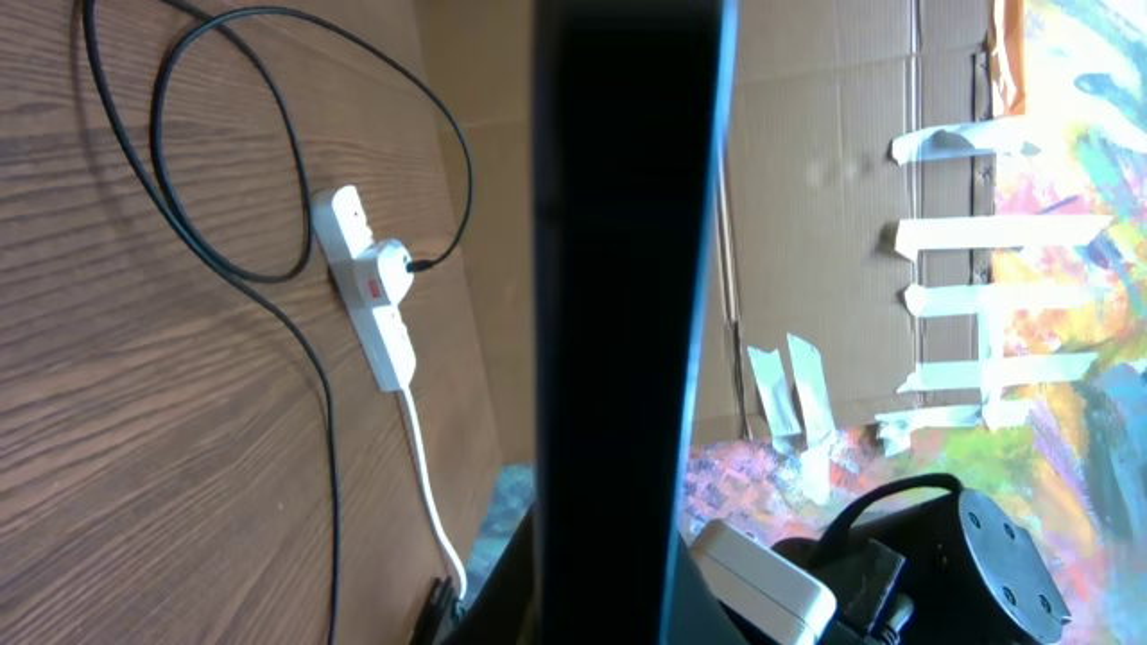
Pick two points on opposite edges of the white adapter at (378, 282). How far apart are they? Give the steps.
Real size: about 6.3 cm
Endpoints: (342, 298), (407, 271)
Size in the image = sqrt((407 - 342)^2 + (298 - 271)^2) = 70 px
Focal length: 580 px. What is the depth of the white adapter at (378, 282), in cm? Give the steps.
Depth = focal length * real size / size in the image = 580 * 6.3 / 70 = 52.2 cm
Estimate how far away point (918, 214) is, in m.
0.941
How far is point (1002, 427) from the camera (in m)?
1.036
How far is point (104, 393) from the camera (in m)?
0.282
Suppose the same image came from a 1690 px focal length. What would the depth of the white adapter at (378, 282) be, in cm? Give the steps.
Depth = focal length * real size / size in the image = 1690 * 6.3 / 70 = 152.1 cm
